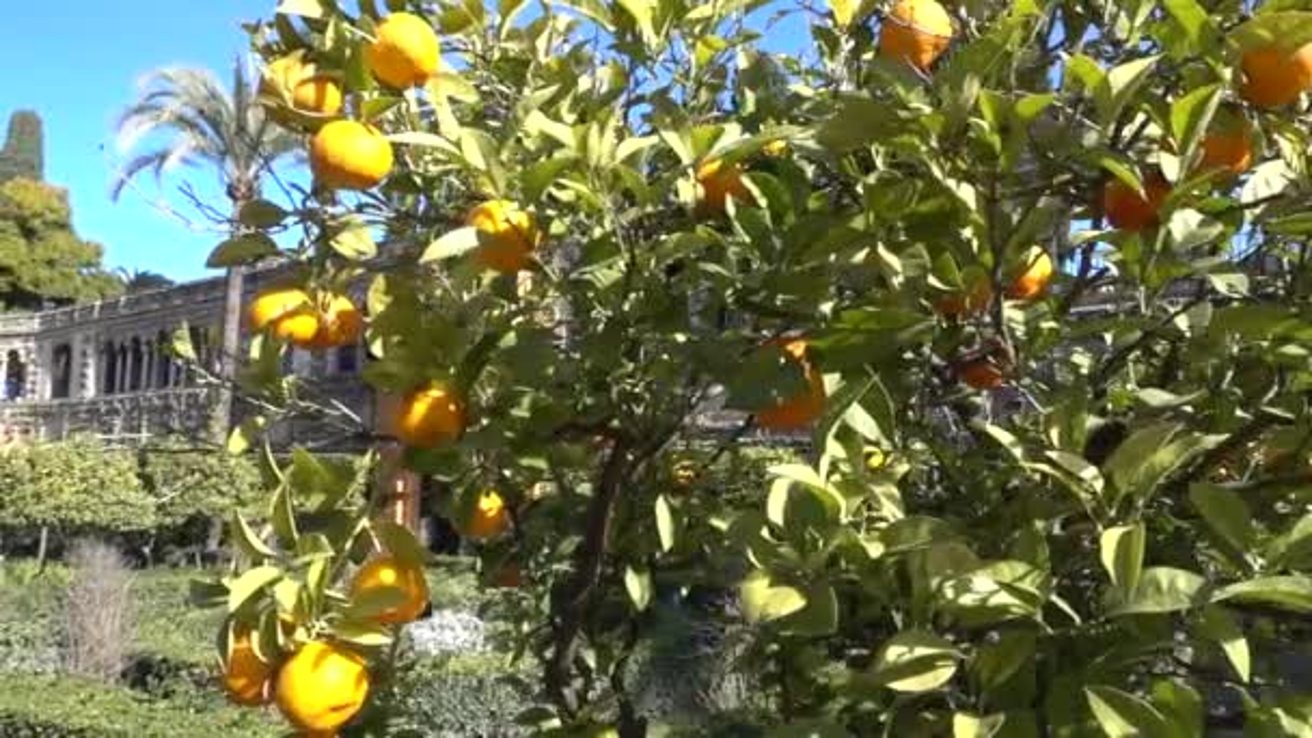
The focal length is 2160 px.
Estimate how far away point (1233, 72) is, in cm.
167.3
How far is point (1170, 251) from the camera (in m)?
1.767
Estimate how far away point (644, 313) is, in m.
1.885
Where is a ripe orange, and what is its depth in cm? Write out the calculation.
Position in the image: (801, 402)
Endpoints: (788, 428), (805, 342)
Span in the image = √((805 − 788)² + (428 − 342)²) = 88 px
Actual span ≈ 7.6 cm
Depth = focal length × actual span ÷ span in the image = 2160 × 7.6 ÷ 88 = 186.5 cm
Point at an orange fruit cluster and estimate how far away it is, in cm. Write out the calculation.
Position in the image: (307, 318)
Endpoints: (247, 309), (363, 326)
Span in the image = √((363 − 247)² + (326 − 309)²) = 117 px
Actual span ≈ 11.3 cm
Depth = focal length × actual span ÷ span in the image = 2160 × 11.3 ÷ 117 = 208.6 cm
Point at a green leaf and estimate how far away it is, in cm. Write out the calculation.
Position in the image: (1164, 592)
Endpoints: (1110, 611), (1205, 581)
Span in the image = √((1205 − 1110)² + (611 − 581)²) = 100 px
Actual span ≈ 7.2 cm
Depth = focal length × actual span ÷ span in the image = 2160 × 7.2 ÷ 100 = 155.5 cm
